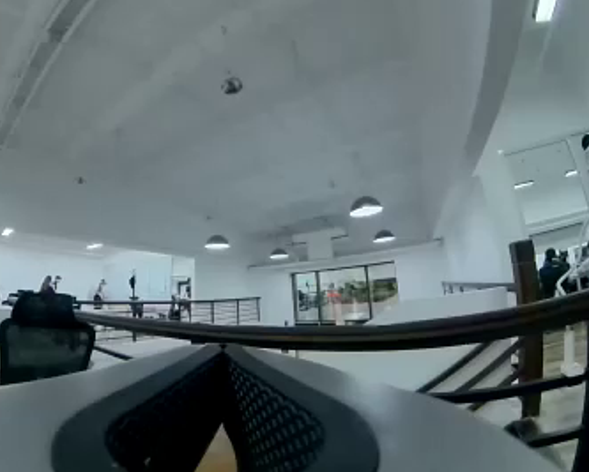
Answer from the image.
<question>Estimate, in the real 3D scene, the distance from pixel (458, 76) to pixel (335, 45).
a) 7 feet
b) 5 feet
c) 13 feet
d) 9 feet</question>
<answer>b</answer>
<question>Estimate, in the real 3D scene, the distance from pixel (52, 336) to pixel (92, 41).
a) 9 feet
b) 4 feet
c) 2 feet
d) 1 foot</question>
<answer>a</answer>
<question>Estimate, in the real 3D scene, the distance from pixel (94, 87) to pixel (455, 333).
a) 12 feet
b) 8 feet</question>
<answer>a</answer>
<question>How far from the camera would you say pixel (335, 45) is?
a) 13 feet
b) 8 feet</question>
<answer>b</answer>
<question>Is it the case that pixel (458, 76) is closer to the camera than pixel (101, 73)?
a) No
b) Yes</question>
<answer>b</answer>
